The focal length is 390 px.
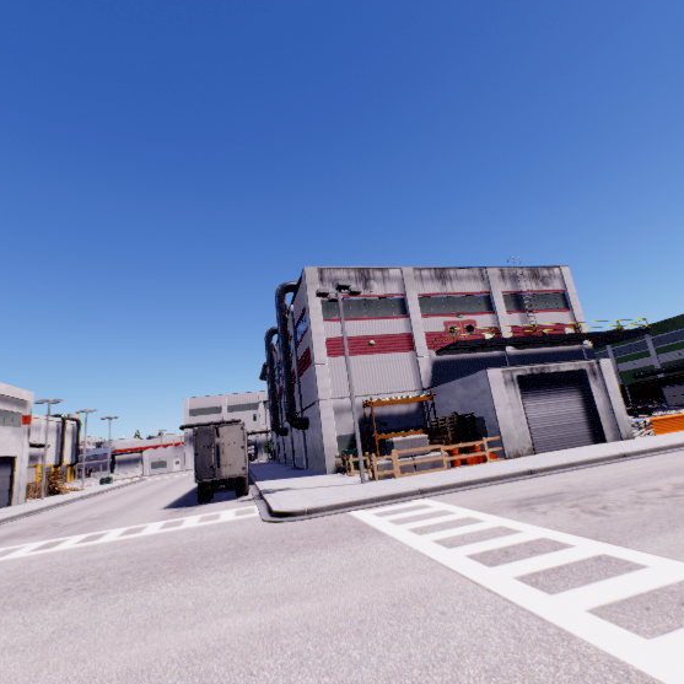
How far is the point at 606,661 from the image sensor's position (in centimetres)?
400

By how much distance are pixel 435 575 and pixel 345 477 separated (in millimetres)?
16713

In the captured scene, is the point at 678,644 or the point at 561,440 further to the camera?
the point at 561,440

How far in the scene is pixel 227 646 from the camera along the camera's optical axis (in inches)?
210

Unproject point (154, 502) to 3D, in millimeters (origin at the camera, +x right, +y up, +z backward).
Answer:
(-11925, -10212, -25365)

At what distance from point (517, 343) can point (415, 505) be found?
2182 centimetres

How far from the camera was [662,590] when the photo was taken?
5289mm

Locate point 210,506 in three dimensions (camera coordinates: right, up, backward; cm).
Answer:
(-654, -820, -1991)

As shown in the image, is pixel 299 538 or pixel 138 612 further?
pixel 299 538

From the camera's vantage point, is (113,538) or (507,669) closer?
(507,669)

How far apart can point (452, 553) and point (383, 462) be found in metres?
11.8

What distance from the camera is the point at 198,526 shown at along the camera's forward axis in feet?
48.4

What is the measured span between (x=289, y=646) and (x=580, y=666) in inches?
130

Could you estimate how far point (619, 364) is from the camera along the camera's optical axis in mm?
76932

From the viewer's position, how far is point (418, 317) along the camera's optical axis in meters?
31.0

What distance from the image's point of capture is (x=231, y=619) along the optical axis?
242 inches

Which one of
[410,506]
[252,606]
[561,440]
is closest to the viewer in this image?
[252,606]

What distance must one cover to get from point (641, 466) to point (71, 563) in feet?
64.4

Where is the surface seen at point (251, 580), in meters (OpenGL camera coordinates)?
(-1.78, -4.67, -7.87)

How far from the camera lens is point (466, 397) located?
2447 cm

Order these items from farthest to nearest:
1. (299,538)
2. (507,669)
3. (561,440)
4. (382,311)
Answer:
(382,311), (561,440), (299,538), (507,669)

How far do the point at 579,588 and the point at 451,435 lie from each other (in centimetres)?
1763

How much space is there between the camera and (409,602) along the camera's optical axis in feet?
19.5
